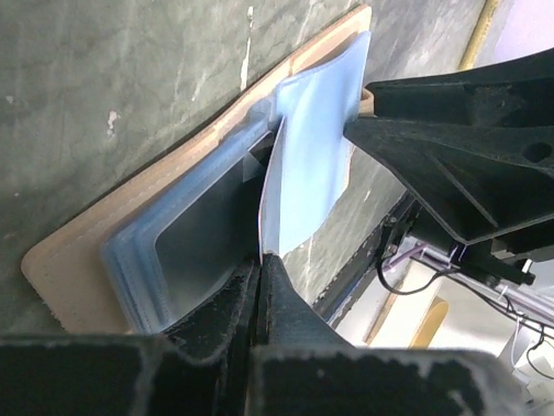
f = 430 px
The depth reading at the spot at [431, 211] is two hundred three millimetres.
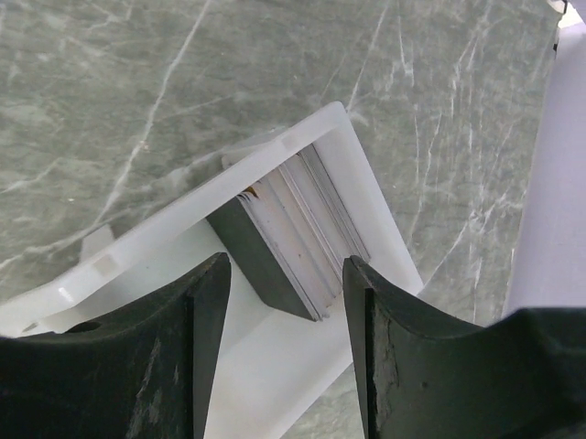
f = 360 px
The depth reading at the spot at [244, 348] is two hundred twenty-seven millimetres.
